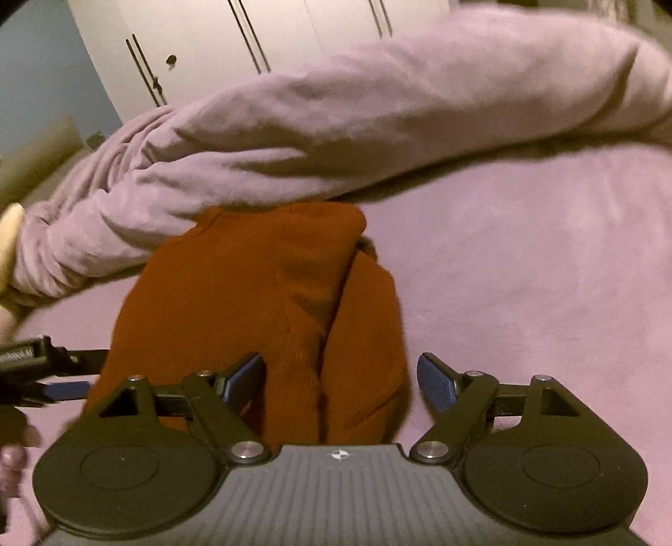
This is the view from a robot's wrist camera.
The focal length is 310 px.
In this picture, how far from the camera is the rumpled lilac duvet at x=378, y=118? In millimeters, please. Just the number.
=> 254
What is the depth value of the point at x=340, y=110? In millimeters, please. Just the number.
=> 259
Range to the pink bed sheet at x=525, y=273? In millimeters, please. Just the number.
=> 181
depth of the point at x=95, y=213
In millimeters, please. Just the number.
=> 379
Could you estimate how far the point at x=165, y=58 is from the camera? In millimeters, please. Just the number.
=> 1456
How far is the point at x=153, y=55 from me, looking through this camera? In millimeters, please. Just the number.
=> 1419
